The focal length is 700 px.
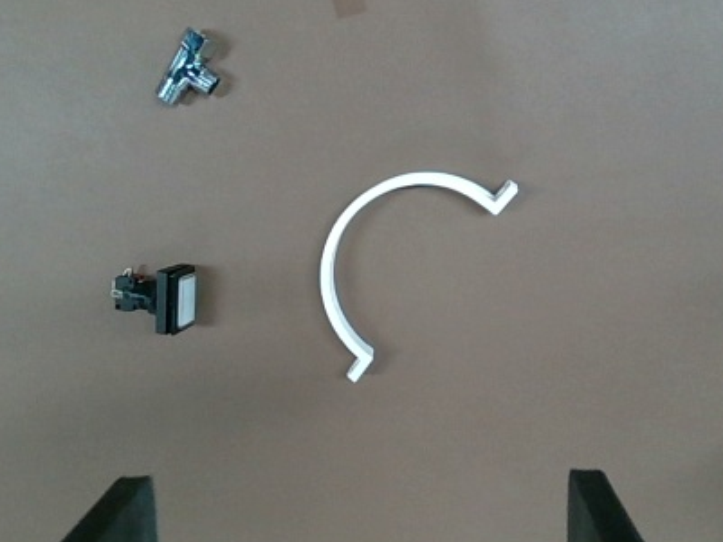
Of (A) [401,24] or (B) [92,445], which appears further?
(B) [92,445]

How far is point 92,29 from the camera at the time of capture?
53.5 cm

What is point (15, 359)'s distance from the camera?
0.595 meters

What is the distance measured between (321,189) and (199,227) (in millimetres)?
102

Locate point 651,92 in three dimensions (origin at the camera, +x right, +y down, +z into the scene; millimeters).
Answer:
(221, -136, 509)

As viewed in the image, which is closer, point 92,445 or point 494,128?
point 494,128

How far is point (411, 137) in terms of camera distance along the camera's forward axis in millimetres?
531

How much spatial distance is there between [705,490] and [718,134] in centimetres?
29.2

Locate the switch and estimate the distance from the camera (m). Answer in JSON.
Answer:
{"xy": [175, 299], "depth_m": 0.545}

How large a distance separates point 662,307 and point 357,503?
29.6 centimetres

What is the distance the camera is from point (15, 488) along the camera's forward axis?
0.617 metres

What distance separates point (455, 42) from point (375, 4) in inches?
2.60

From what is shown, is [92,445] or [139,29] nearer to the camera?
[139,29]

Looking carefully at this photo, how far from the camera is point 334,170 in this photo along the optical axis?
541 millimetres

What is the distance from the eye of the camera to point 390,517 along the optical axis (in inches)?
23.45

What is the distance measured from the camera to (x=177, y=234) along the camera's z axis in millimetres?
562

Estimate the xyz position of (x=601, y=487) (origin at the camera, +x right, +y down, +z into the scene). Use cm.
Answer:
(4.8, 4.3, 13.9)

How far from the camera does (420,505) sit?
1.939 feet
